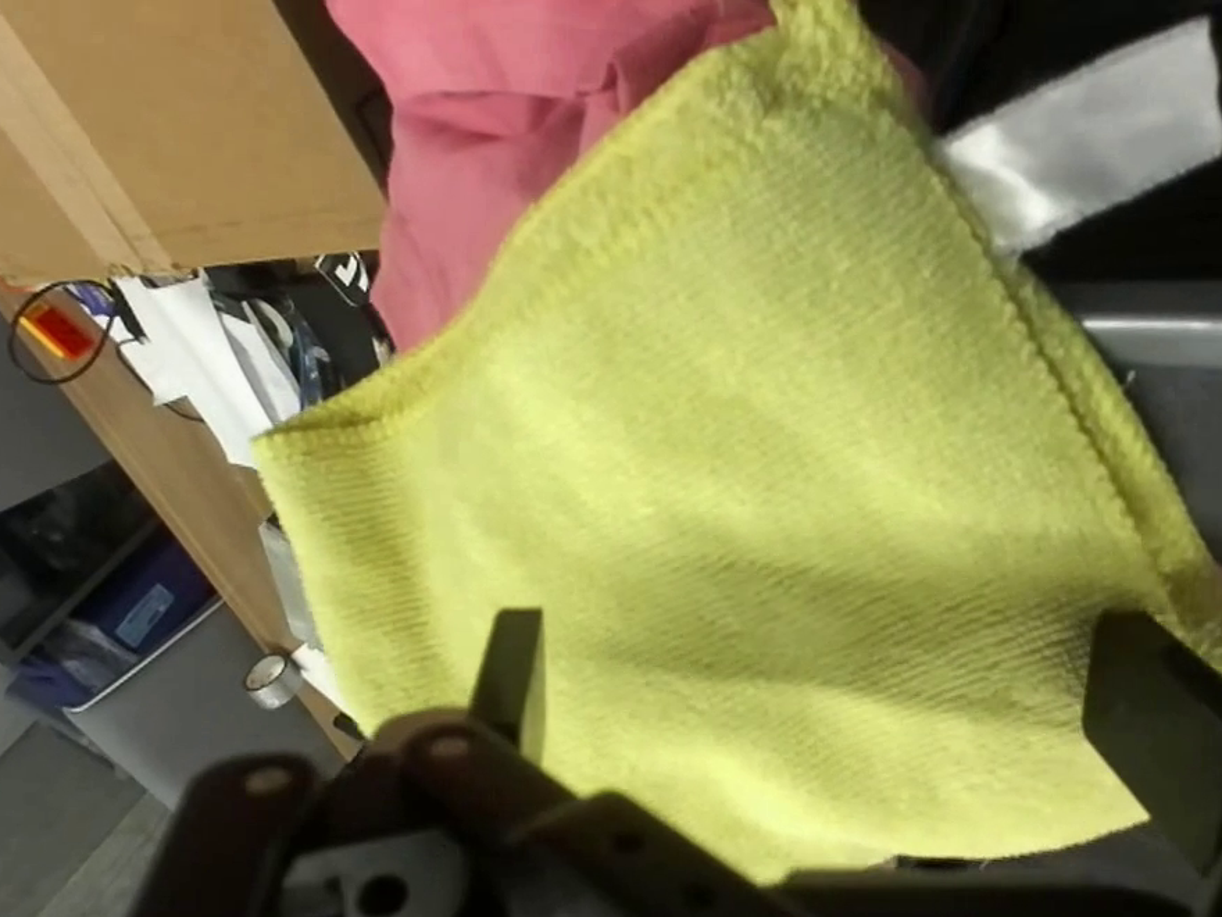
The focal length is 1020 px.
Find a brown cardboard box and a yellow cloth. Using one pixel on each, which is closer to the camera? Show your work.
Brown cardboard box: pixel (120, 136), depth: about 40.0 cm
Yellow cloth: pixel (756, 439), depth: about 15.8 cm
Comparison: 15.8 < 40.0
Answer: yellow cloth
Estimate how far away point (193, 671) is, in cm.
187.6
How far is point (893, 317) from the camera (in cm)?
14.5
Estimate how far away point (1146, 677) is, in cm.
14.3
